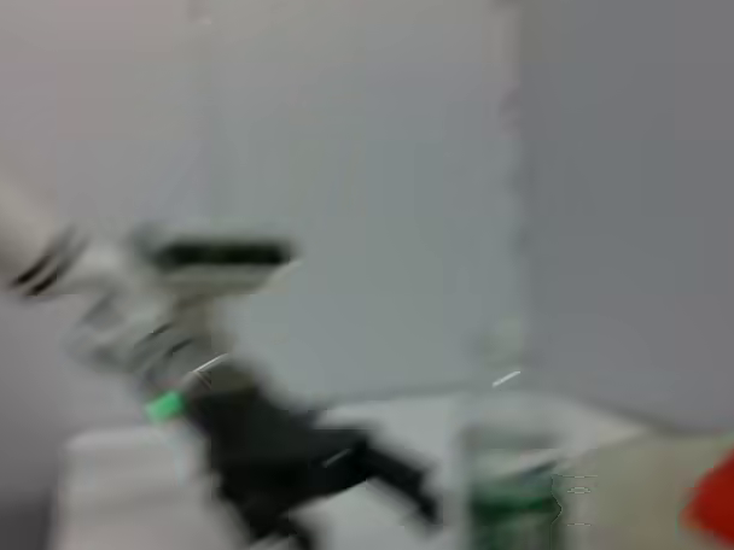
### Which of the bottle at (511, 493) and the surface at (184, 4) is at the front, depth-wise?
bottle at (511, 493)

### distance from camera to the surface at (240, 407), in mm? Number only.
474

### Distance between the surface at (541, 364) and the bottle at (511, 493) please
I need it in mm. Number only.
586

### What distance is the surface at (275, 141) from the camera at, in mm? Number only.
886

